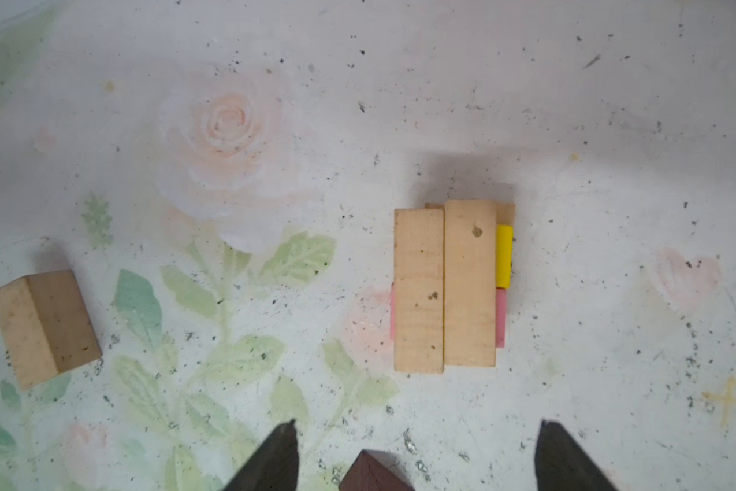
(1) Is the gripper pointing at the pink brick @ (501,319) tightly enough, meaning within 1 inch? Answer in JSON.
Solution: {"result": false}
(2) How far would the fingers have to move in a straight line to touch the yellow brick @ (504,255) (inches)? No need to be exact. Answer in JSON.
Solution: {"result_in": 5}
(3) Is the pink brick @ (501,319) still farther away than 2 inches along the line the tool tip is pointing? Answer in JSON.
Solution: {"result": true}
